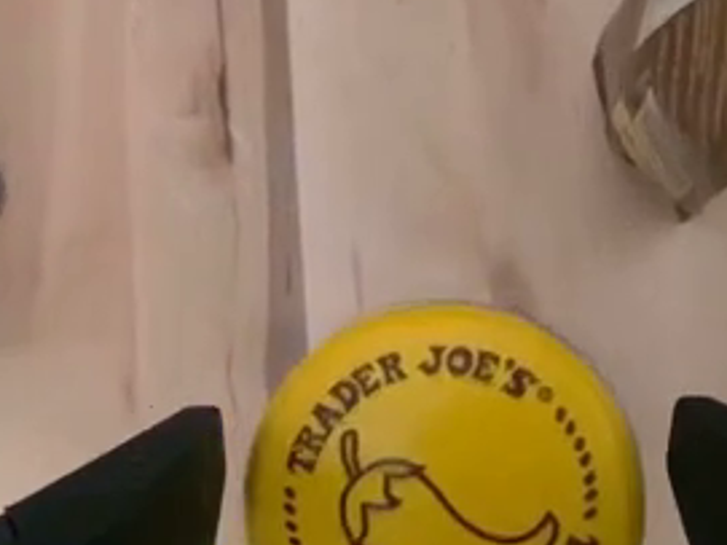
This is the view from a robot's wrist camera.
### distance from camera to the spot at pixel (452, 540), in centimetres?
9.9 cm

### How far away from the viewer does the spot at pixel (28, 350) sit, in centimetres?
22.2 cm

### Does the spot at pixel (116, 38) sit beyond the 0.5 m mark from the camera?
no

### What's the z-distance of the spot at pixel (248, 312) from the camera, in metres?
0.216 m

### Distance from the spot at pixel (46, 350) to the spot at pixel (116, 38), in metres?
0.083 m

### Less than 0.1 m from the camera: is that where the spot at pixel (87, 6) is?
no

